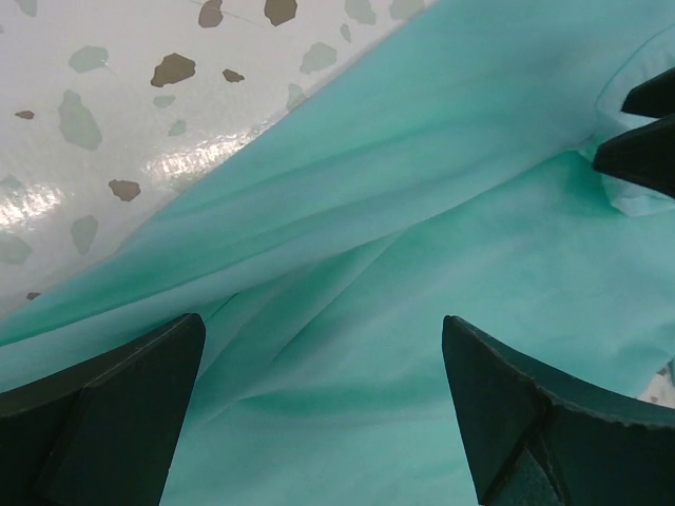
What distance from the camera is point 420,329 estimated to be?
0.230 metres

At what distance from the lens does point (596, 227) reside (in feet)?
0.938

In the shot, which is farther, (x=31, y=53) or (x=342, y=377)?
(x=342, y=377)

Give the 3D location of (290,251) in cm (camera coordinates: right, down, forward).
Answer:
(-2.4, -0.2, 18.5)

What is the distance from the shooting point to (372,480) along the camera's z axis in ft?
0.747

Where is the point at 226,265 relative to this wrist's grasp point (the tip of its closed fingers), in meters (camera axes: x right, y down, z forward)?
(-0.042, -0.021, 0.028)

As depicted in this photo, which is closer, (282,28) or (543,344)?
(282,28)

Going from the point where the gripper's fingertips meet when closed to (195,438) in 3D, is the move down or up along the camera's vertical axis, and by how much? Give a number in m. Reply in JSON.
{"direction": "down", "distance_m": 0.056}

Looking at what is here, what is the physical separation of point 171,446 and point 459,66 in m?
0.221

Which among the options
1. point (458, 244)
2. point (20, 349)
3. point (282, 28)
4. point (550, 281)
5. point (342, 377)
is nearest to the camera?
point (20, 349)

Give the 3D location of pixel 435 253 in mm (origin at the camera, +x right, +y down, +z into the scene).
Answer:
(50, -2, 229)

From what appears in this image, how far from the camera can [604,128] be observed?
0.260 m

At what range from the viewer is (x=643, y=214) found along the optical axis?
304 mm

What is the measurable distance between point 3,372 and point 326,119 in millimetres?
161

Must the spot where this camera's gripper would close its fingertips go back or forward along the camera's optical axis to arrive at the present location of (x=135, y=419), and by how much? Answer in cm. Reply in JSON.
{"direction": "back", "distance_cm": 5.0}

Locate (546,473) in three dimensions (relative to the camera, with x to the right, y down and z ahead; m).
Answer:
(0.037, 0.040, 0.074)

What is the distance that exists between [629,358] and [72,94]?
0.394 metres

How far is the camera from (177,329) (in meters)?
0.125

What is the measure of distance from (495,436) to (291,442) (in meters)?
0.132

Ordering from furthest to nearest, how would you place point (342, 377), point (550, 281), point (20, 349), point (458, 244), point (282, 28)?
point (550, 281), point (458, 244), point (342, 377), point (282, 28), point (20, 349)

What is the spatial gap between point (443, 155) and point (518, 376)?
159mm

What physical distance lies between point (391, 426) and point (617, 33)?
298 millimetres

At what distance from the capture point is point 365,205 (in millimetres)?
205

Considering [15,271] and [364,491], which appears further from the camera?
[364,491]

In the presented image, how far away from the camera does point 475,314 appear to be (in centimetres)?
24.7

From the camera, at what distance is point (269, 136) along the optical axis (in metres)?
0.184

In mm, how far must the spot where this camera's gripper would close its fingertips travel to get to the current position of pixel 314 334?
56
